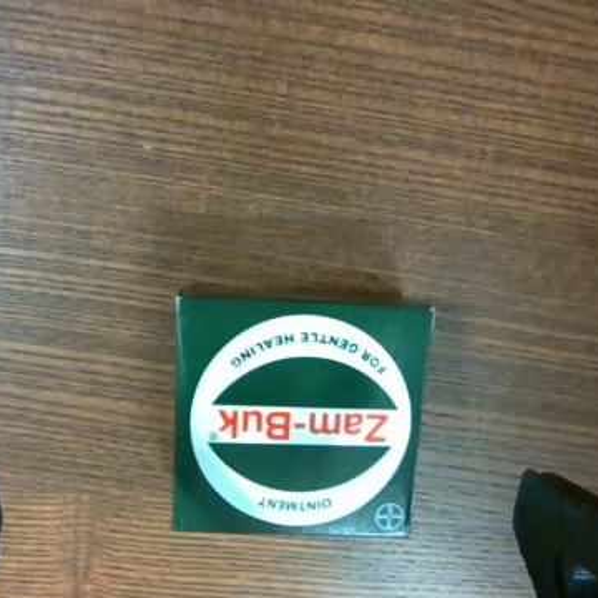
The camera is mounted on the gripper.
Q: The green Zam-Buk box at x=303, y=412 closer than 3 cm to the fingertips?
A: Nope.
